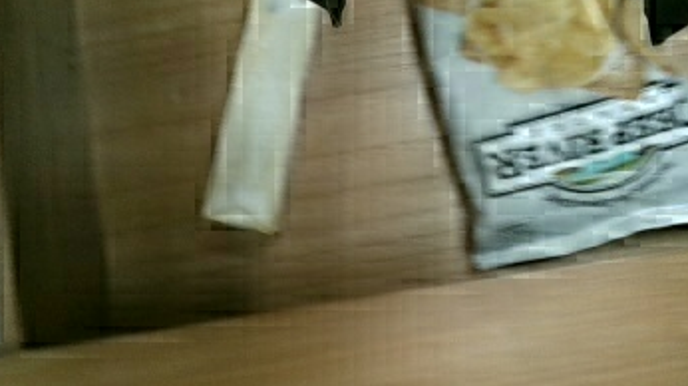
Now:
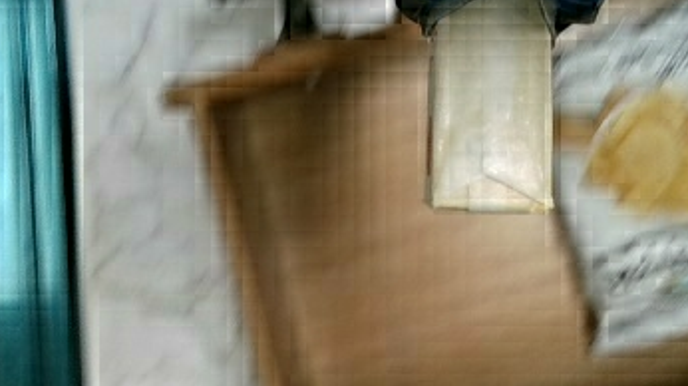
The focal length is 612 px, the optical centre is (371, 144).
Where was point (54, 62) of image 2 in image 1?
out of view
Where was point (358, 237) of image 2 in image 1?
[185, 108]
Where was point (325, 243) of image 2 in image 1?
[142, 110]
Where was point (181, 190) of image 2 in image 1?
out of view
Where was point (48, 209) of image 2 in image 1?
out of view
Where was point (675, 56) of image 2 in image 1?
out of view
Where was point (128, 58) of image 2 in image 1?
out of view
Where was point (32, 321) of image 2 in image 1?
out of view
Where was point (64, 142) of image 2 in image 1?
out of view
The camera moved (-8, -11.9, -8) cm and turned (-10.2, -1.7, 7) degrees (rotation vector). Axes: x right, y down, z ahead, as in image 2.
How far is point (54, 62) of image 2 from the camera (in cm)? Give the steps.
Match in image 1: out of view, so can't triangulate
Depth ≈ 41.3 cm
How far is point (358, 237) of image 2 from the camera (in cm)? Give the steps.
Match in image 1: (185, 108)
Lens distortion: small
With the camera's turn undone = (185, 108) rotated by (10.2, 1.7, -7) degrees = (191, 20)
Shift in y = 20 - 237 = -217 px
Pixels from centre = 20 - 144 = -124 px
Depth = (focal length * move down - pixels from centre * move ahead) / shift = (612 * (-11.9) - (-124) * (-8)) / (-217) = (-7282.8 - 992) / (-217) = -8274.8 / (-217) = 38.1 cm
